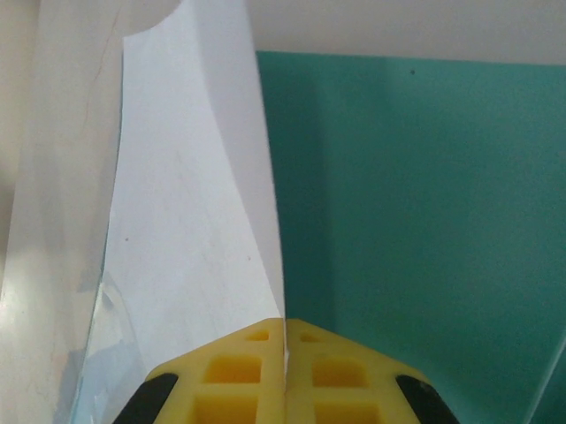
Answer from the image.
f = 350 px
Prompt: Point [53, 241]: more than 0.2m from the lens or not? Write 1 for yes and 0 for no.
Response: 1

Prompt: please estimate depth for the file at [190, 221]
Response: approx. 0.171m

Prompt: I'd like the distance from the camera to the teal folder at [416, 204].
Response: approx. 0.098m

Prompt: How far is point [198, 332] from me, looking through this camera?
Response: approx. 0.162m

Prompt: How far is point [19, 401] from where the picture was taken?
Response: approx. 0.364m

